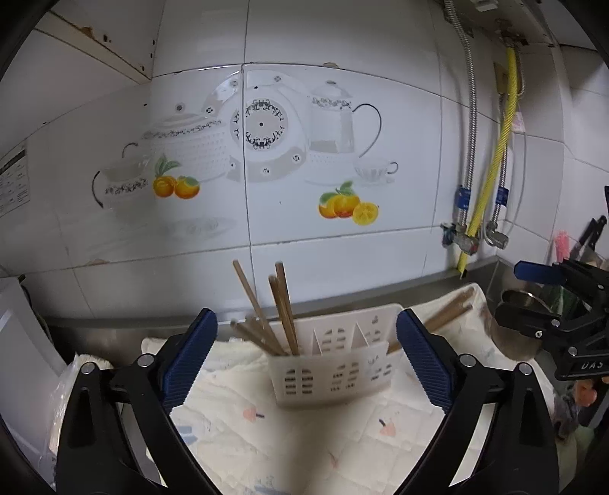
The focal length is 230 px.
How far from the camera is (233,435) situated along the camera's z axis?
24.3 centimetres

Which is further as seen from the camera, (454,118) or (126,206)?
(454,118)

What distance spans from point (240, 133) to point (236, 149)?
0.068ft

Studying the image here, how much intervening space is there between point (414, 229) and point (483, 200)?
0.187m

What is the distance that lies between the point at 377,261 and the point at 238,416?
13.52 inches

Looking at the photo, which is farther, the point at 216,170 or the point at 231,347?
the point at 231,347

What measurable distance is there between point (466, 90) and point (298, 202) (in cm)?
41.4

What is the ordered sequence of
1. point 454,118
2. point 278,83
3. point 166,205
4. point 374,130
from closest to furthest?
point 278,83 < point 166,205 < point 374,130 < point 454,118

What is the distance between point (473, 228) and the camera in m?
0.418

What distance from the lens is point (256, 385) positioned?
33.0 centimetres

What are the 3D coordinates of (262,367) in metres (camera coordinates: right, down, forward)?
(-0.074, 0.201, 0.348)

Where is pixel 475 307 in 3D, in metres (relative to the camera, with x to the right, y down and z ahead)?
(0.427, 0.155, 0.468)

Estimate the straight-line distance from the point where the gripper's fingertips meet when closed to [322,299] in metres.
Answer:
0.266

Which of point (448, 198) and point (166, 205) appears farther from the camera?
point (448, 198)

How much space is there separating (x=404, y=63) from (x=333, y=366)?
454 millimetres

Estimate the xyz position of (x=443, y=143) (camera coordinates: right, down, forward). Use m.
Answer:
(0.245, -0.184, 0.339)

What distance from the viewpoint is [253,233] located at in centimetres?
31.5

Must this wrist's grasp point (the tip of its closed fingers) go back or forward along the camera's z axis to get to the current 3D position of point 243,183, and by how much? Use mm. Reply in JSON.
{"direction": "forward", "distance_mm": 155}

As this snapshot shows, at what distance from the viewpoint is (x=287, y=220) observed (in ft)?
1.057

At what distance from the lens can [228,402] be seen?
0.293 metres

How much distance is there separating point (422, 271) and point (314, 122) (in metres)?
0.351

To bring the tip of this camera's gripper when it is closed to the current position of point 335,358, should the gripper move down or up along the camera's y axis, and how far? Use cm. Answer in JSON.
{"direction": "down", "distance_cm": 9.4}

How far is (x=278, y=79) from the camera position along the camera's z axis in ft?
0.793

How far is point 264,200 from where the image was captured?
0.302m

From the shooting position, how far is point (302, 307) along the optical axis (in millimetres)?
368

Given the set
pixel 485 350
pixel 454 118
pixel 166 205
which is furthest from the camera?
pixel 485 350

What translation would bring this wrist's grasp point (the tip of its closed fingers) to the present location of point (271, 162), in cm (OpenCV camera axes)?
(-4.5, -14.2, 15.4)
